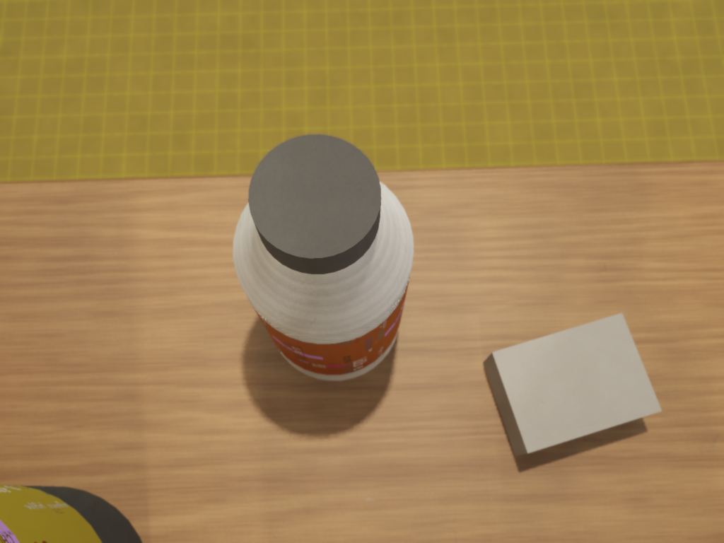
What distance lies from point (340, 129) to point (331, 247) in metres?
1.029

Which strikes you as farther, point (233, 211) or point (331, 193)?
point (233, 211)

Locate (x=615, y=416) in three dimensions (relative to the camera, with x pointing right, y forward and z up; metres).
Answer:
(0.086, 0.260, -0.049)

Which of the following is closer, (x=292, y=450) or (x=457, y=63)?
(x=292, y=450)

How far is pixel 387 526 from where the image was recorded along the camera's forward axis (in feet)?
0.889

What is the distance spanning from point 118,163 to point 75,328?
0.927 meters

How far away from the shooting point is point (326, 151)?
176mm

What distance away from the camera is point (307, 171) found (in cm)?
17.4

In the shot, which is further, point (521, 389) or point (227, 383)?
point (227, 383)

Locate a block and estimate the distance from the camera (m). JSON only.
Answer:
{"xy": [570, 384], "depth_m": 0.263}

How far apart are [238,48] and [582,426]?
107.4 centimetres

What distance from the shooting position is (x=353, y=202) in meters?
0.172

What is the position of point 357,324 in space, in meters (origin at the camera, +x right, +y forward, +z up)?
(-0.001, 0.202, -0.014)

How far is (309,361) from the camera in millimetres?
248

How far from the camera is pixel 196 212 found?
304 mm

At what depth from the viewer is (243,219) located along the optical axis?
0.205m

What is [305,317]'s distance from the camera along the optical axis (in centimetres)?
19.7

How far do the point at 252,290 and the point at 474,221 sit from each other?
0.127 meters
